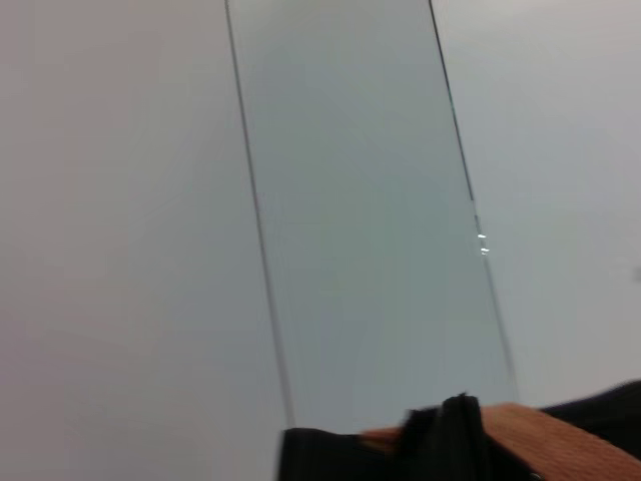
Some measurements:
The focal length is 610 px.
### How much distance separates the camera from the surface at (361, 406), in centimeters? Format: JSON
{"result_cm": 64.0}

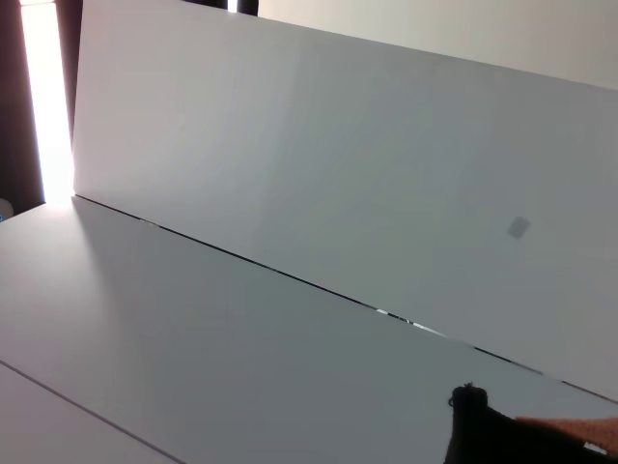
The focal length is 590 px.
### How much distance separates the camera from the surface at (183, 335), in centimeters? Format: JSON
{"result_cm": 80.4}

